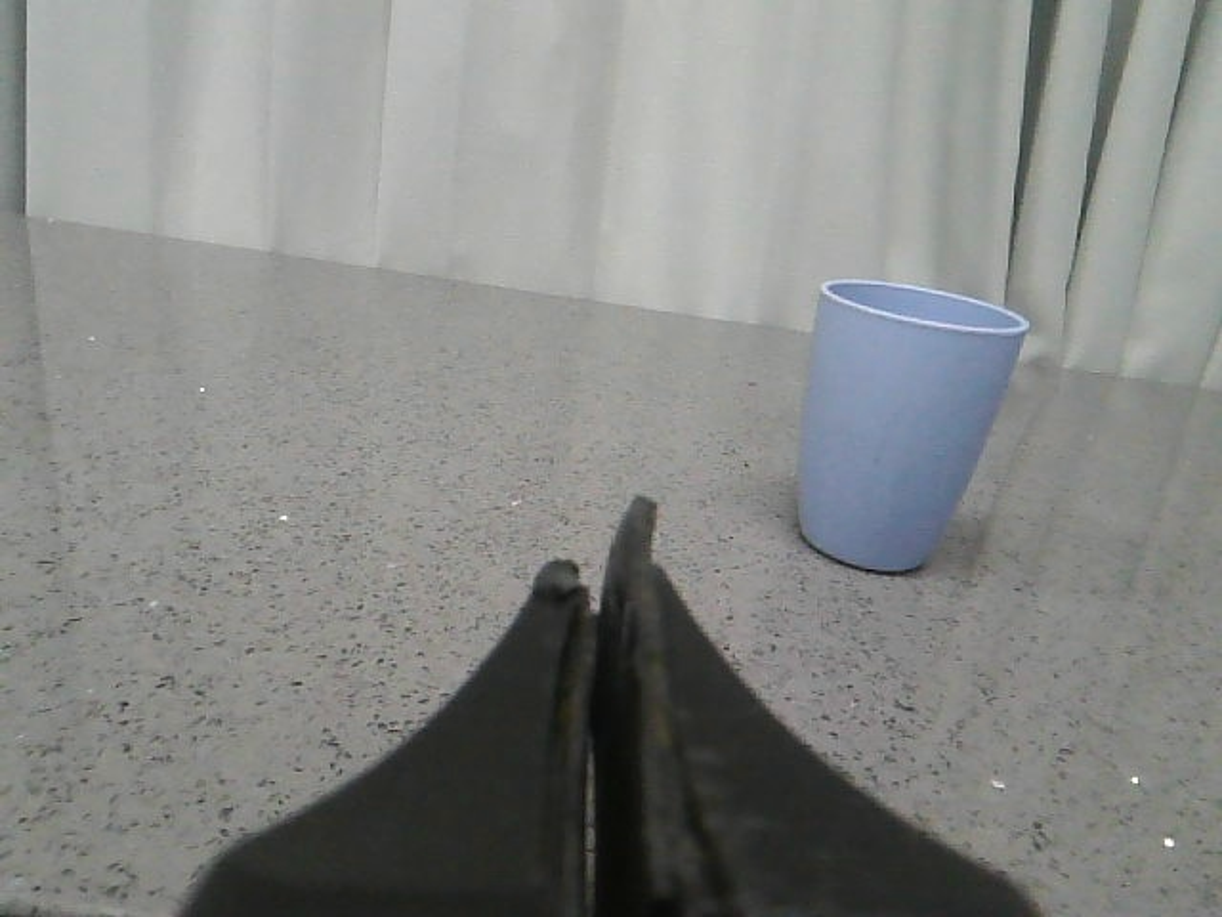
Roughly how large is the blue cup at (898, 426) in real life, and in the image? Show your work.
Real size ≈ 12.1 cm
Edge pixels: (867, 569), (929, 289)
Size in the image = √((929 - 867)² + (569 - 289)²) = 287 px
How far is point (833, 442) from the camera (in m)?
0.365
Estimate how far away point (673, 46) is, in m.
0.713
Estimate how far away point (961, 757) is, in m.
0.272
